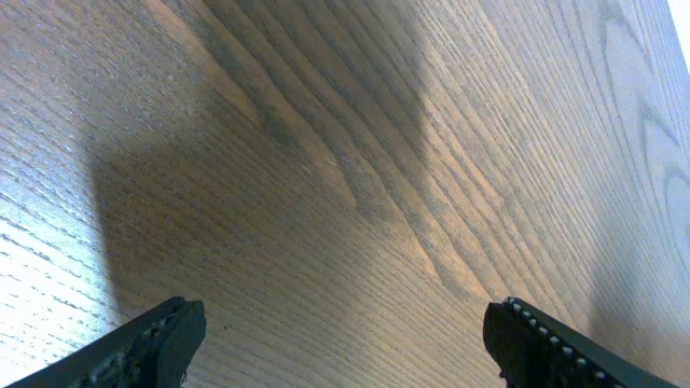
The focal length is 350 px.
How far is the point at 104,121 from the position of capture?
0.118 m

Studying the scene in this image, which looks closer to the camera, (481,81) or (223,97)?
(223,97)

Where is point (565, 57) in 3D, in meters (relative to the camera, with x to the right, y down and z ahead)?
(0.158, -0.100, 0.253)

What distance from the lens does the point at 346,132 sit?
0.547ft

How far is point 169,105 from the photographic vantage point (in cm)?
12.8

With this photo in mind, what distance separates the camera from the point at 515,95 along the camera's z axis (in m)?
0.228

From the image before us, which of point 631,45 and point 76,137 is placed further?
point 631,45

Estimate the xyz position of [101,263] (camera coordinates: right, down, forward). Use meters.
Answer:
(-0.086, 0.024, 0.122)

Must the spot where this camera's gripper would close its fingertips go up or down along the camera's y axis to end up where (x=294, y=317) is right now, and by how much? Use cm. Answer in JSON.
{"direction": "down", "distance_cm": 2.3}

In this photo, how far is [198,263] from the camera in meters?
0.138

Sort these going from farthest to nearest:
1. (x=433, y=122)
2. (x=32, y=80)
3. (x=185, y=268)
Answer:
(x=433, y=122)
(x=185, y=268)
(x=32, y=80)

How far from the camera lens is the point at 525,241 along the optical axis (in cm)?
24.7

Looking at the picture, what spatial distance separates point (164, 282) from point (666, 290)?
51.0 cm

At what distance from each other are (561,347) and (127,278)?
0.135 metres

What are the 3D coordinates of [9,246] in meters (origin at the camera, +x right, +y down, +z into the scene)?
(-0.106, 0.016, 0.109)

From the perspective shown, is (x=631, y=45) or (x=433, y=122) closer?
(x=433, y=122)

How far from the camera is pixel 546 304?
0.880 ft

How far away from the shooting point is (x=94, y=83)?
0.116 metres

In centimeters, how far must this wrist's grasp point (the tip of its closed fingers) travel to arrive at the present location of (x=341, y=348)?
9.2

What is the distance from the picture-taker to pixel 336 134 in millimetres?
164

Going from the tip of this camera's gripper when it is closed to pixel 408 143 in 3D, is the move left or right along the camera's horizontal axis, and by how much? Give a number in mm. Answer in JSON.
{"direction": "right", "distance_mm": 33}

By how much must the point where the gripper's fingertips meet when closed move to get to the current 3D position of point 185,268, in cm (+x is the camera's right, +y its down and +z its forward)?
(-6.2, -0.5, 4.1)

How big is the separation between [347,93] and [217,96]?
0.194 ft

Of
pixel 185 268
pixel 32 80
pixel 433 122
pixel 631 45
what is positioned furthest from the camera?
pixel 631 45

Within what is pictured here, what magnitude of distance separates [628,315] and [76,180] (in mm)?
455

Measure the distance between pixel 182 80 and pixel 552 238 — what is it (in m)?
0.267

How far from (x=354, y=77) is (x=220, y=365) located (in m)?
0.141
